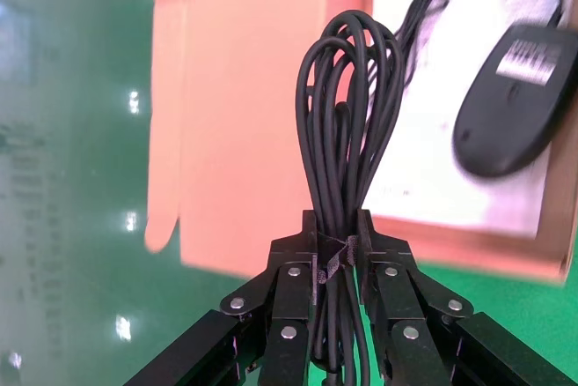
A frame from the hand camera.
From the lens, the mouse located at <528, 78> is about 242 millimetres away.
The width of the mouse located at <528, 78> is 60 millimetres.
